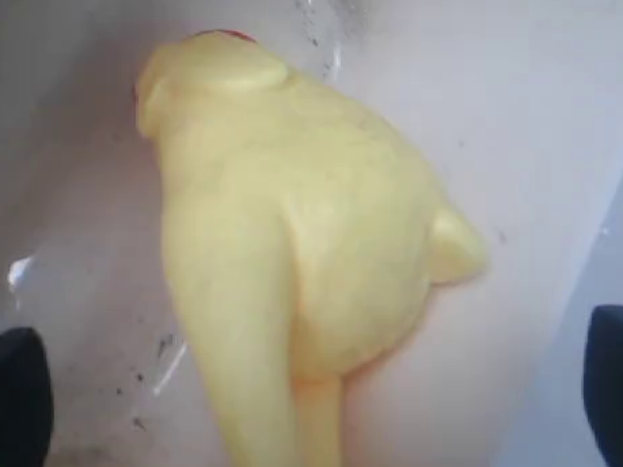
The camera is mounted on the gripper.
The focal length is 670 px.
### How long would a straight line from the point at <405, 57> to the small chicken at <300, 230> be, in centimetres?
roughly 12.5 cm

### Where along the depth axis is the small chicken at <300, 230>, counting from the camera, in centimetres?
Somewhere near 17.9 cm.

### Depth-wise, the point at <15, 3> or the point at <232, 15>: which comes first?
The point at <15, 3> is nearer the lens.

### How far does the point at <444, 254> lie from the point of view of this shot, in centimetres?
Depth: 20.1 cm.

